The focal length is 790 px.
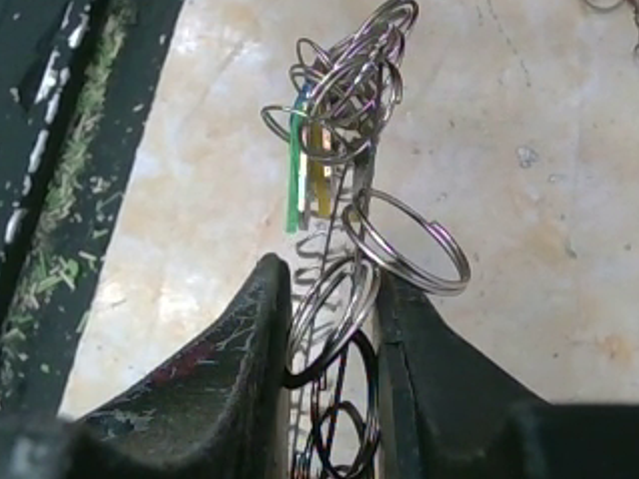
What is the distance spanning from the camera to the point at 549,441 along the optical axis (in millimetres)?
37

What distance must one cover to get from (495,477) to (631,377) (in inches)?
10.94

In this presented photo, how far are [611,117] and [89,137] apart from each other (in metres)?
0.233

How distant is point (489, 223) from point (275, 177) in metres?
0.091

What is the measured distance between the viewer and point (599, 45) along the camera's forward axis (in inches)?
12.99

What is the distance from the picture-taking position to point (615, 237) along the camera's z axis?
30.9cm

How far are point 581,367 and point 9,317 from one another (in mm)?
238

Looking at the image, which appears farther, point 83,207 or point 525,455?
point 83,207

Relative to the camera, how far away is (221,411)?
0.263 ft

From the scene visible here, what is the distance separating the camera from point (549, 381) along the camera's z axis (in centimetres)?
29.9

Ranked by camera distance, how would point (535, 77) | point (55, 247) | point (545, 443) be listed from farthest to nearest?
1. point (55, 247)
2. point (535, 77)
3. point (545, 443)

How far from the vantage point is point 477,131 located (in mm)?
327

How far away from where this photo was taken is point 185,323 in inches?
12.63

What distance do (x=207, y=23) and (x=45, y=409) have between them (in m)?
0.180

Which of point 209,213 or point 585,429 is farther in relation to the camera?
point 209,213

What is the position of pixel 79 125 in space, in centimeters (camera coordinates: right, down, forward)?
(-11.1, -5.3, 36.5)

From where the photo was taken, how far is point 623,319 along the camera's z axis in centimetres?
30.1

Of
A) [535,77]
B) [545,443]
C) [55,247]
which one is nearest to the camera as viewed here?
[545,443]

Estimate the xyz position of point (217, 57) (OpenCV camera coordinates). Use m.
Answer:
(-0.046, -0.082, 0.349)

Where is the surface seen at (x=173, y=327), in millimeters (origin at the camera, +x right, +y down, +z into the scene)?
(-58, 35, 321)

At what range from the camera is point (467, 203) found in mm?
320

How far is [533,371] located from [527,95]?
115 mm

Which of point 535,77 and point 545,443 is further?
point 535,77
